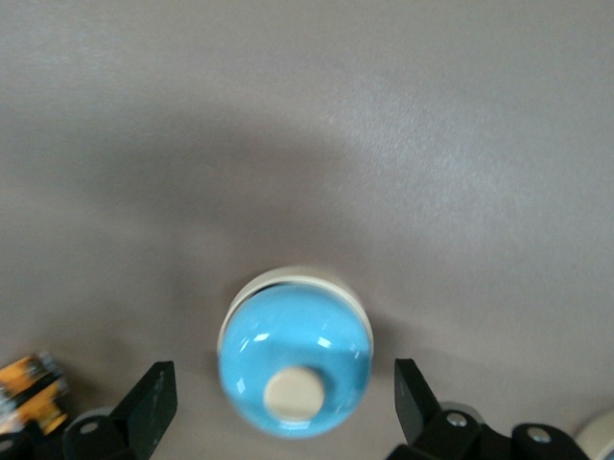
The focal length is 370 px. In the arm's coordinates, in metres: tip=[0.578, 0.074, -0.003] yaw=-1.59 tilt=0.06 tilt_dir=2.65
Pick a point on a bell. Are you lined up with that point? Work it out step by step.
Bell: pixel (295, 366)
Spot straight below the gripper: (284, 366)
Error right in the image ≈ 0.008 m
Error up in the image ≈ 0.023 m
Image right, in the arm's axes = (cos(yaw), sin(yaw)) = (cos(-1.59), sin(-1.59)) = (-0.019, -1.000)
Image up, in the arm's axes = (-sin(yaw), cos(yaw)) = (1.000, -0.019)
Move = error right * image right + error up * image up = 0.008 * (-0.019, -1.000) + 0.023 * (1.000, -0.019) = (0.023, -0.008) m
Goal = tip + move = (0.578, 0.074) + (0.023, -0.008) = (0.601, 0.066) m
Distance to move = sqrt(0.023^2 + (-0.008)^2) = 0.024 m
Lined up (within 0.02 m)? 0.024 >= 0.02, so no
